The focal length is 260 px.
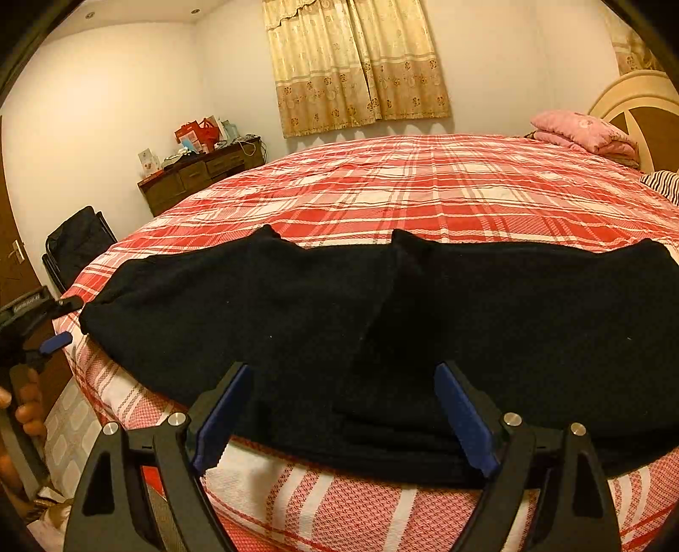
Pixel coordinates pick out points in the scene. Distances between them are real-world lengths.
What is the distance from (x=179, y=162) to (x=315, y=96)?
132.1cm

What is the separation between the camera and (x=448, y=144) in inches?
31.89

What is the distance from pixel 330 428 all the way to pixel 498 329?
9.9cm

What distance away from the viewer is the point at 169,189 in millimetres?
1679

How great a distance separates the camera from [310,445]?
0.325ft

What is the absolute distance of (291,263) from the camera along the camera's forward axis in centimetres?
19.5

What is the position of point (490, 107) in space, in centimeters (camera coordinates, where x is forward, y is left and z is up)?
(160.0, -125.6, 144.9)

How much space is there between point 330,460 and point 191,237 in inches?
15.23

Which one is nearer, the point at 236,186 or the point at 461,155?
the point at 461,155

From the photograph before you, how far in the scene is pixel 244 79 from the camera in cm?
205.0

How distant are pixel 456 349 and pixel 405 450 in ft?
0.184

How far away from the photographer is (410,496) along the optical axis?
73 millimetres

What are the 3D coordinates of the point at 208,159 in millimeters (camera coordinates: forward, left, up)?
(1853, 1093, 999)

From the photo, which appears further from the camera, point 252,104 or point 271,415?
point 252,104

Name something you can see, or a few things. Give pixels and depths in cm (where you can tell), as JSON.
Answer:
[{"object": "pink folded blanket", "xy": [582, 132]}, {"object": "patterned beige curtain", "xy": [356, 64]}, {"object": "curved headboard", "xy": [629, 89]}, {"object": "black pants", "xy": [297, 314], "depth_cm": 15.6}, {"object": "bed", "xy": [424, 187], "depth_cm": 34.9}]

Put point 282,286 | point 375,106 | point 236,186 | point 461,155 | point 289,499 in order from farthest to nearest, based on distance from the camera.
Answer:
point 375,106 → point 236,186 → point 461,155 → point 282,286 → point 289,499

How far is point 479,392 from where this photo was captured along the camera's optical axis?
77 millimetres

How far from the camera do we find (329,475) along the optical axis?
8.9cm
